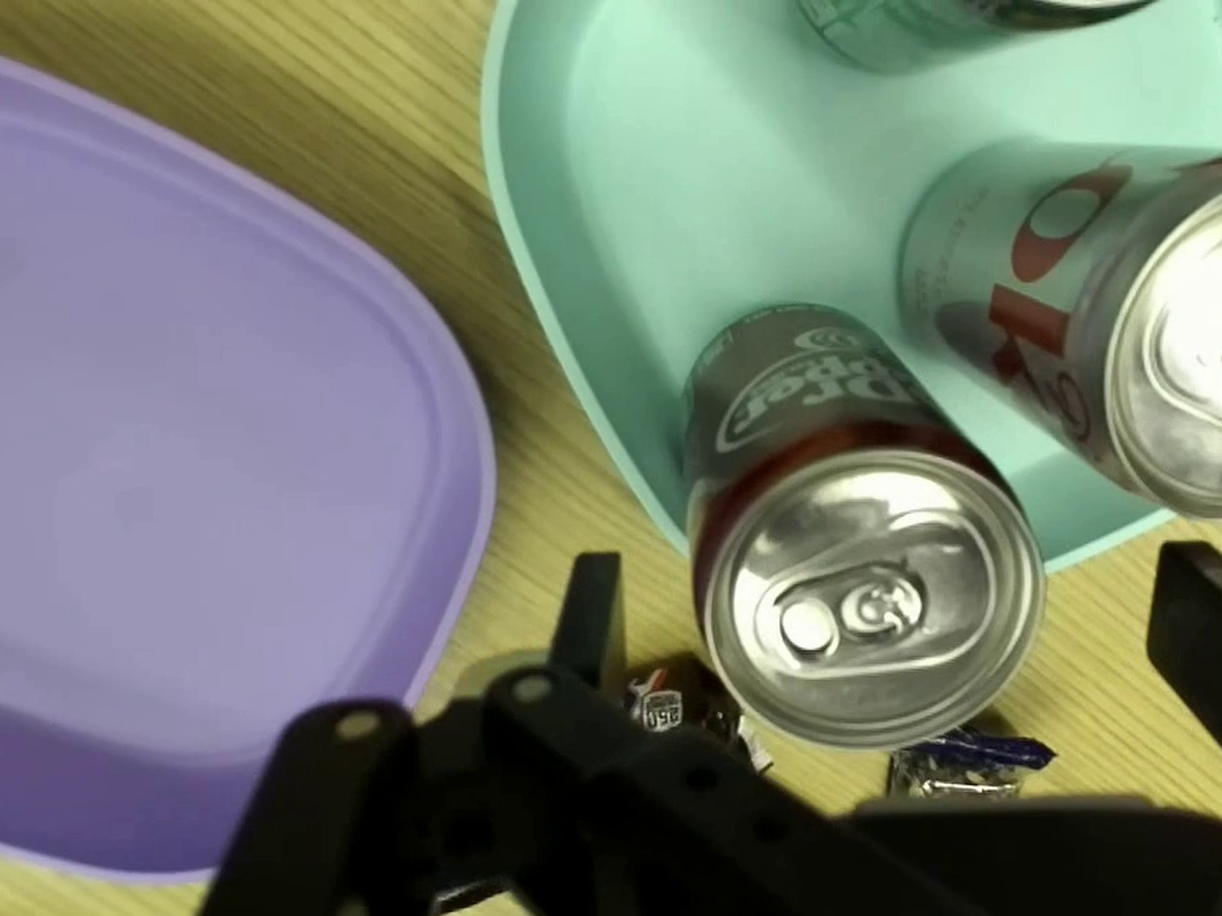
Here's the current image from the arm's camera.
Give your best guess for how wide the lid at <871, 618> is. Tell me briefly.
It measures about 51 mm.
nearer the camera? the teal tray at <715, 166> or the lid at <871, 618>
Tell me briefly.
The lid sits closer.
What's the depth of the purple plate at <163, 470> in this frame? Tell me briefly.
I'd estimate 247 mm.
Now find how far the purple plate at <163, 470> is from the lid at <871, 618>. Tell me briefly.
187 mm or so.
